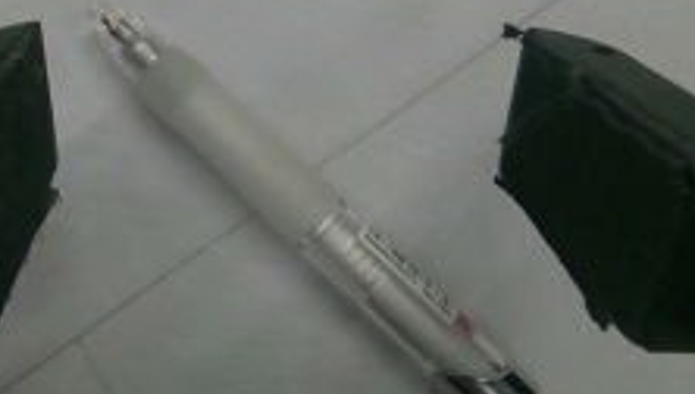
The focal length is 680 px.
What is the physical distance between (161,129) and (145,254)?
0.022 metres

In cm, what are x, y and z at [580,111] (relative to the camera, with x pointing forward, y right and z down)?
(9.5, 3.0, -1.2)

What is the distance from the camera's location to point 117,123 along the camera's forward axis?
11.6 cm

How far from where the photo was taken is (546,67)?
101 millimetres

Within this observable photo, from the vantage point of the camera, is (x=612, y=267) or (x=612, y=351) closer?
(x=612, y=267)

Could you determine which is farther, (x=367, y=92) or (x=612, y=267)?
(x=367, y=92)

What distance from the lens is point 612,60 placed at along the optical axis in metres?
0.098

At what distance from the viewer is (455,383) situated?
0.120 metres

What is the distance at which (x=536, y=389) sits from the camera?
123 mm

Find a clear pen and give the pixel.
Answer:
[355,242]

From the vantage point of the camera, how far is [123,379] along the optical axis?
111 mm

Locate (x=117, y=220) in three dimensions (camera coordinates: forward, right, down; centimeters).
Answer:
(11.4, -4.0, 0.4)

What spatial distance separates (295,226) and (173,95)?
0.103 feet

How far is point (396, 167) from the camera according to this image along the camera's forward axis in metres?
0.125

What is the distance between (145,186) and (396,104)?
4.8 cm

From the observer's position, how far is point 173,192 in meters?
0.117

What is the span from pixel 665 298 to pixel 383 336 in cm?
4.8
